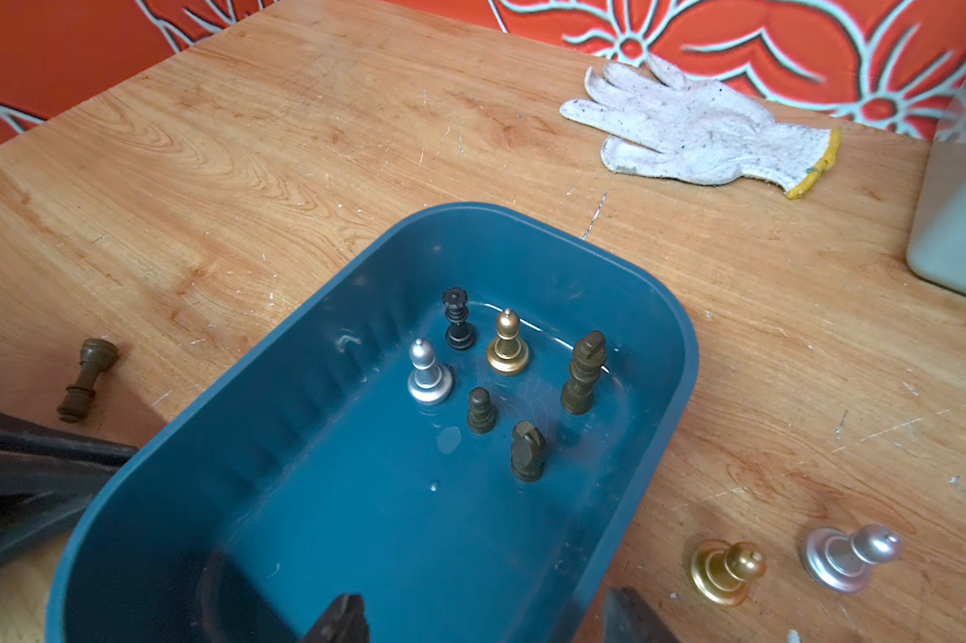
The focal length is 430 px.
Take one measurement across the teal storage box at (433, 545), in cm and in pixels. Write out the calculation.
True span ≈ 17.2 cm
Endpoints: (174, 421), (583, 618)
Span in the image = √((583 − 174)² + (618 − 421)²) = 454 px
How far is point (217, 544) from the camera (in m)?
0.207
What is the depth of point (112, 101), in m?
0.471
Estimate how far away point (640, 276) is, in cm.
20.5
